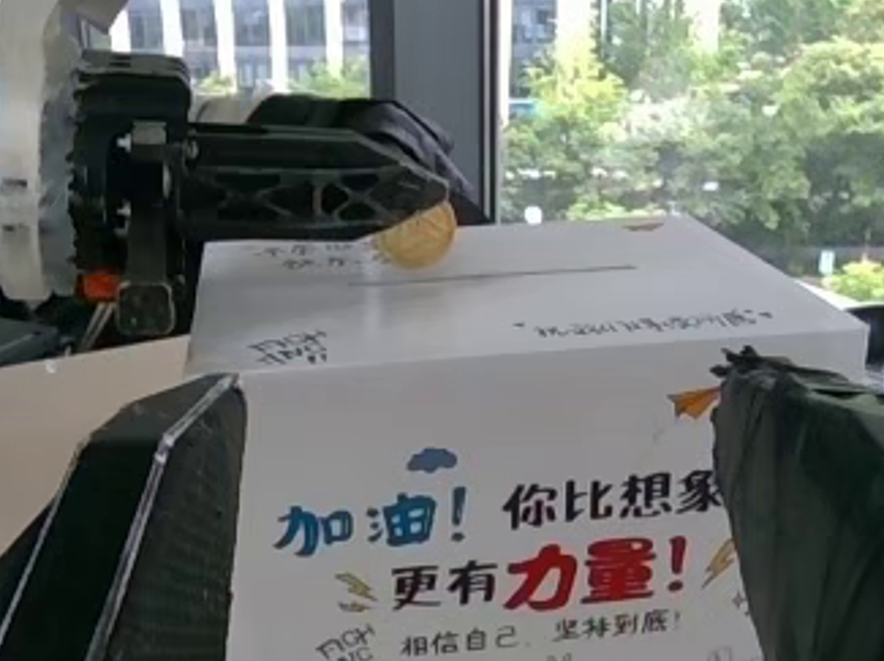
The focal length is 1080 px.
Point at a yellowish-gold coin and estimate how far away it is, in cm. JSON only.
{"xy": [420, 238], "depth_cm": 31.2}
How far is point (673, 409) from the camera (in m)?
0.26
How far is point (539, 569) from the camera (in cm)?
26.5
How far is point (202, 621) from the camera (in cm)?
8.1
